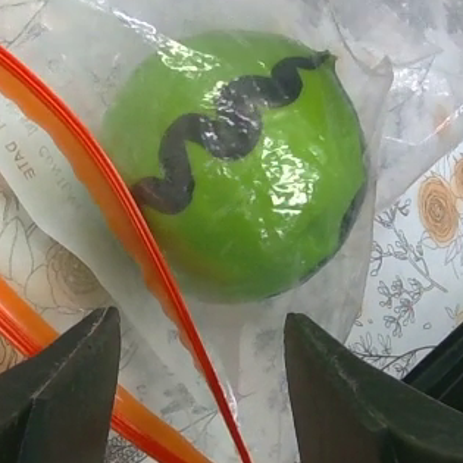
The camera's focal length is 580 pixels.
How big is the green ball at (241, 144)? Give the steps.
True size: about 7.9 cm
Edges: (183, 40), (313, 272)
Size in pixels = sqrt((313 - 183)^2 + (272 - 40)^2) = 266 px
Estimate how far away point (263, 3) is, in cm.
26.2
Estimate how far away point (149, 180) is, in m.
0.156
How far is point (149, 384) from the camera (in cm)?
20.2
